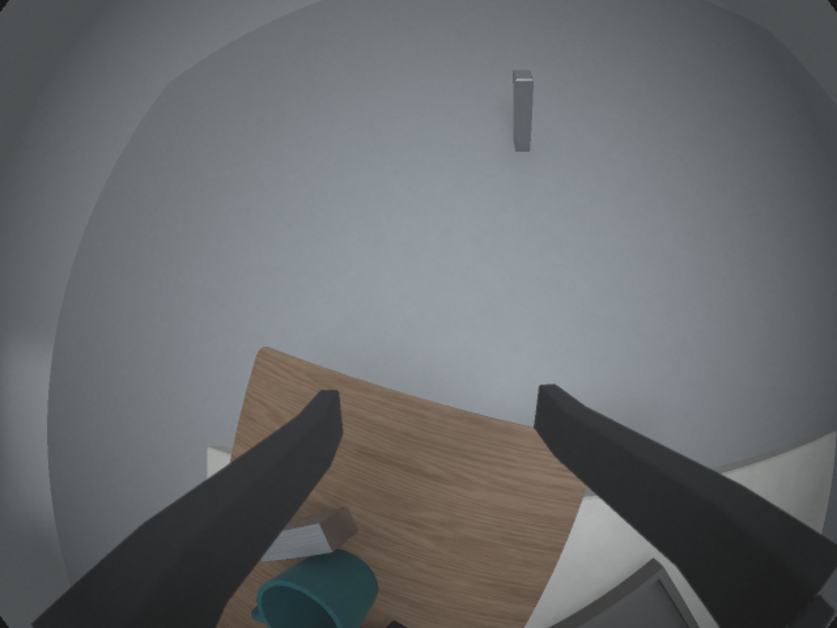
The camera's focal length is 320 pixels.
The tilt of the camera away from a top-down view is 20 deg.
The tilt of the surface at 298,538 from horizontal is 0 deg.
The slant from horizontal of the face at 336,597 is 89 deg.
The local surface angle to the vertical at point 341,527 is 0 deg.
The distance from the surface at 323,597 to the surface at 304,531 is 2.0 inches.
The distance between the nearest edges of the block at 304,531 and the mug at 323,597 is 0.3 inches.
